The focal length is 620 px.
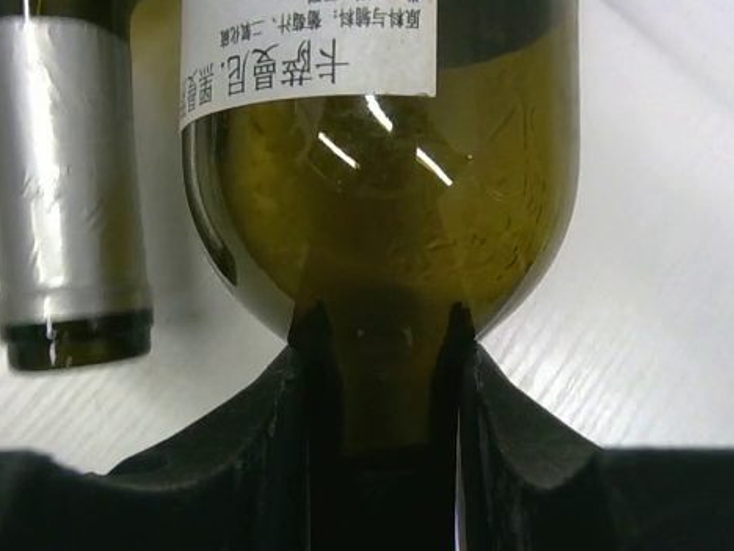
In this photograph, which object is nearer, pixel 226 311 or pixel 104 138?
pixel 104 138

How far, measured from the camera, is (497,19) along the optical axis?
0.294 ft

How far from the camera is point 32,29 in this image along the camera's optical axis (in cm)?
12.1

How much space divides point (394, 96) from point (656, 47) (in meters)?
0.144

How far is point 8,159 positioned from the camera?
0.404ft

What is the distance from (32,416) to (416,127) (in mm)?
140

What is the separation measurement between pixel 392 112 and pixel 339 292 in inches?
1.17

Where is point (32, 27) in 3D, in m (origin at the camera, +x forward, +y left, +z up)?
(0.121, 0.064, 0.047)

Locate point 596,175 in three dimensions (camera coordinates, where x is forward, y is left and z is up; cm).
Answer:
(18.5, -7.1, 3.1)

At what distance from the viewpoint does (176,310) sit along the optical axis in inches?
6.88

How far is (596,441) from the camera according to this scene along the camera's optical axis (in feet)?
0.592

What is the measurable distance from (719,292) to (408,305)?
136 mm

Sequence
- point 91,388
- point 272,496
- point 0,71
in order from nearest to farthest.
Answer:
point 272,496 → point 0,71 → point 91,388

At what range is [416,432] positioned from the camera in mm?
106

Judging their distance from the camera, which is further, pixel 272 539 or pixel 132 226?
pixel 132 226

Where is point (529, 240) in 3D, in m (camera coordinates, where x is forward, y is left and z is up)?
(0.101, -0.027, 0.006)

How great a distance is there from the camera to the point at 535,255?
10.4 centimetres

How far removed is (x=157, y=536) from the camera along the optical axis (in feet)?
0.171

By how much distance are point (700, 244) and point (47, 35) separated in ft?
0.596

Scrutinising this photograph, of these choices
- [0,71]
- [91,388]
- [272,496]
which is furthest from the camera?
[91,388]

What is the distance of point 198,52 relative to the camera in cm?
9.6

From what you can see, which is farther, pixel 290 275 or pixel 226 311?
pixel 226 311

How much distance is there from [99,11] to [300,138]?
0.217ft
